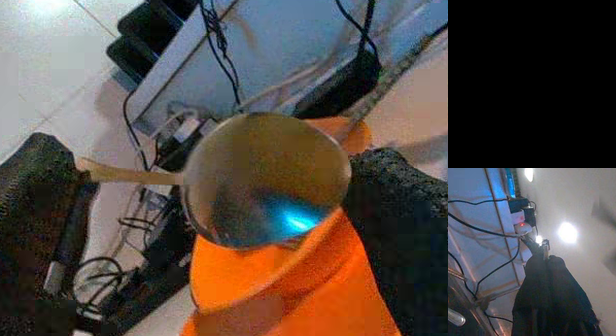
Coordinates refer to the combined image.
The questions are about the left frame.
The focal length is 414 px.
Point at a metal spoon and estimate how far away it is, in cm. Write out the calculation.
Position in the image: (267, 179)
Endpoints: (206, 135), (237, 249)
Size in pixels = √((237 - 206)² + (249 - 135)²) = 118 px
Physical size ≈ 2.9 cm
Distance from the camera = focal length × physical size / size in pixels = 414 × 2.9 / 118 = 10.2 cm
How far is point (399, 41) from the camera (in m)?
0.48
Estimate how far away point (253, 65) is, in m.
0.62
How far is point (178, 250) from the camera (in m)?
0.54
